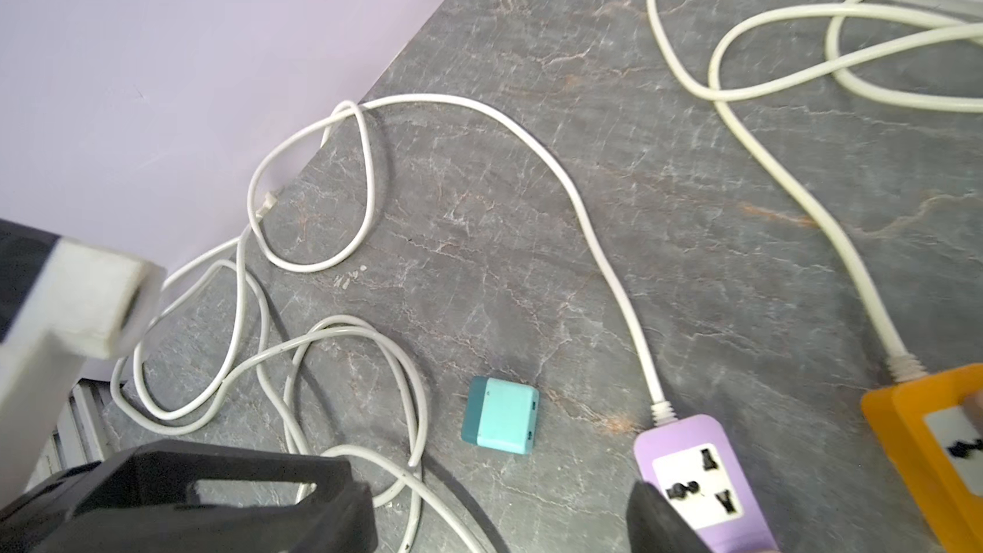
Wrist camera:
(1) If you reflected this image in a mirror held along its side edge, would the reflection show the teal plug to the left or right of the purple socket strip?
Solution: Right
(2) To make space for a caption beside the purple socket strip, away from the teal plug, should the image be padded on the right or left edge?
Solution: Right
